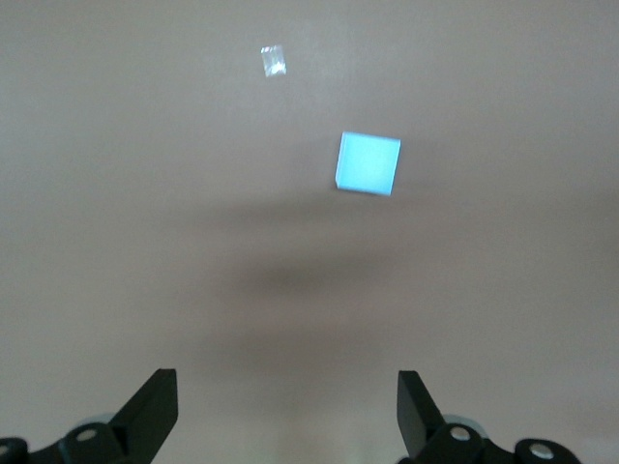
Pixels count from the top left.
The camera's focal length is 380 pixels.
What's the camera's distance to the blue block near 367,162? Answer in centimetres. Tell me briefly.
Approximately 44.3 cm.
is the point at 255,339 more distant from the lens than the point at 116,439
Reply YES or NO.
YES
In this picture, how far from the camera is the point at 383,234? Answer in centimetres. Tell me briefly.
Roughly 49.5 cm.
